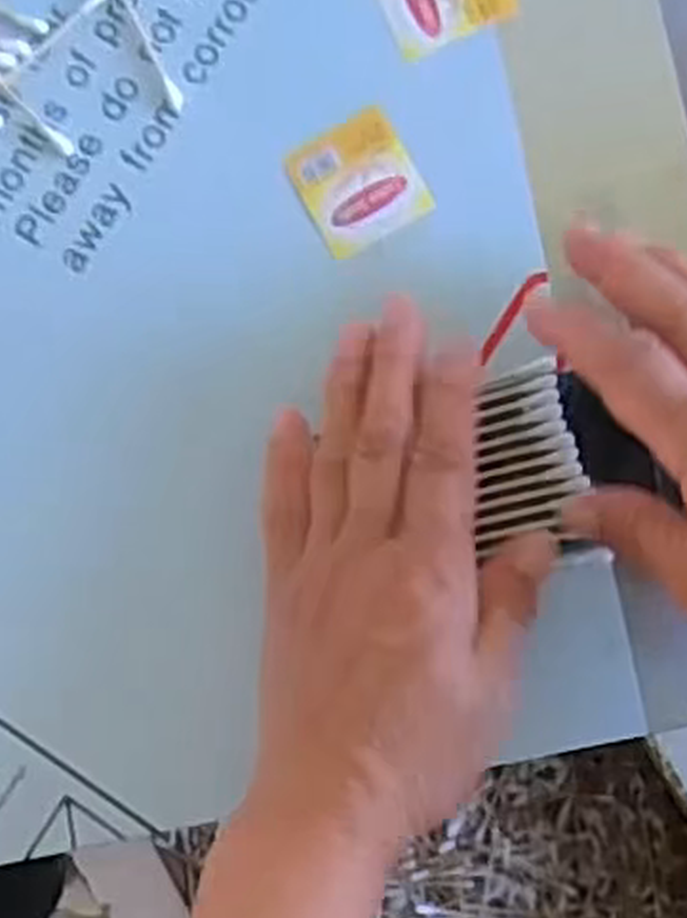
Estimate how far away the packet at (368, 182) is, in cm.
40.0
